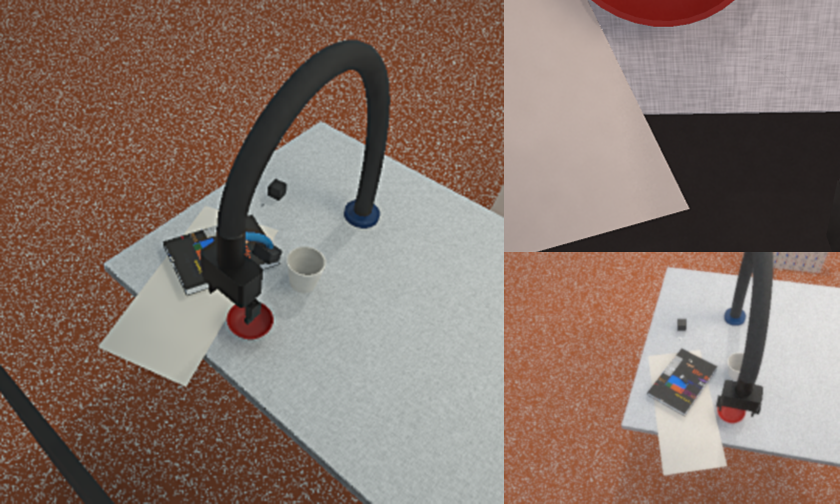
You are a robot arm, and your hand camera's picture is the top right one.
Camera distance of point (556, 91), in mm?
Its depth is about 248 mm.
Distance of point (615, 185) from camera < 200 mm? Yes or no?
No.
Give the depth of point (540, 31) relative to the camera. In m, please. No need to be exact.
The camera is 0.23 m from point (540, 31).
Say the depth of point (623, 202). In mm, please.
290 mm or so.
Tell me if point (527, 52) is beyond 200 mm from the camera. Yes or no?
Yes.
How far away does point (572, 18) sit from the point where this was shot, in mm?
It's 225 mm away.
